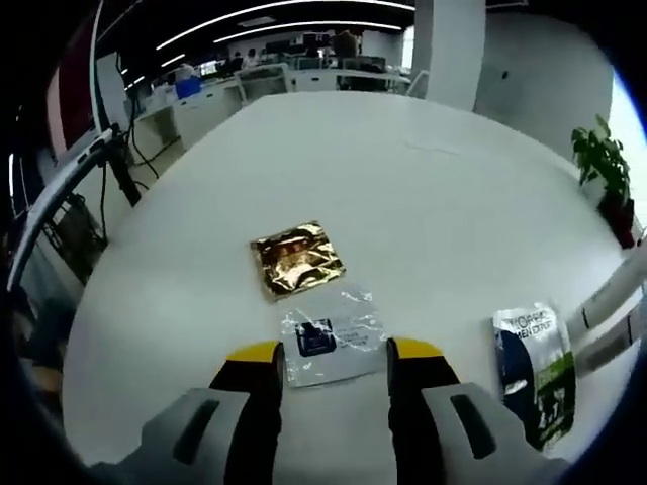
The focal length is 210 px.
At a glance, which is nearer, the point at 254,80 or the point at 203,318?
the point at 203,318

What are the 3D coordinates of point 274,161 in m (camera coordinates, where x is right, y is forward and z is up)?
(-0.076, 0.282, 0.115)

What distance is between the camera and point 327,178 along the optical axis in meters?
0.247

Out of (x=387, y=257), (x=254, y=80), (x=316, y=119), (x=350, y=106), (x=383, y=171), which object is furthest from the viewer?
(x=254, y=80)

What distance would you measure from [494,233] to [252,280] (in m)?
0.248

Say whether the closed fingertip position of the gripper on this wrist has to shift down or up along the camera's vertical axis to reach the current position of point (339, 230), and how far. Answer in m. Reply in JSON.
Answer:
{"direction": "up", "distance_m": 0.060}

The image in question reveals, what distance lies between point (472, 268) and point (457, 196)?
0.109 meters

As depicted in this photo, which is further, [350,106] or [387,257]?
[350,106]

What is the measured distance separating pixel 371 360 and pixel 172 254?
7.98 inches

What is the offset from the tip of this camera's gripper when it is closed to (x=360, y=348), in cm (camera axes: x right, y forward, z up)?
(2.3, -0.2, -1.6)

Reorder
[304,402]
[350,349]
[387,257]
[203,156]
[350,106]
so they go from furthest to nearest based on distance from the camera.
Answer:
[350,106], [203,156], [387,257], [350,349], [304,402]

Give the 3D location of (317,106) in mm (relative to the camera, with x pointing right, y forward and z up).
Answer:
(-28, 507, 375)

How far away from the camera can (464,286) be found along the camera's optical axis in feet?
0.482

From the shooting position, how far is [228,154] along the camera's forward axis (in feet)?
1.038

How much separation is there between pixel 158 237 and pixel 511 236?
1.344 feet

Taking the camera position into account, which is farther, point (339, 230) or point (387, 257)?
point (339, 230)

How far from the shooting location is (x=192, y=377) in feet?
0.337

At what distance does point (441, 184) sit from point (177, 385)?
1.117 ft

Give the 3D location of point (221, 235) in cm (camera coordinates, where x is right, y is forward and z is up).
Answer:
(-10.3, 18.9, 0.6)

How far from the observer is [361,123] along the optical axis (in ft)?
1.293

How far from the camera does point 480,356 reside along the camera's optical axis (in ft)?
0.352

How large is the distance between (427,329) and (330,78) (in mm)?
2213

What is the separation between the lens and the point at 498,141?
428mm

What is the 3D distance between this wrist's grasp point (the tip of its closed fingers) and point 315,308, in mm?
19

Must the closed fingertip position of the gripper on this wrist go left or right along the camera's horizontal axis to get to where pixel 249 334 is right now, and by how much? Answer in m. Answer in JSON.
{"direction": "left", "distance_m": 0.051}

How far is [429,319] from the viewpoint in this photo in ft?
0.432

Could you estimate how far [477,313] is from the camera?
5.10 inches
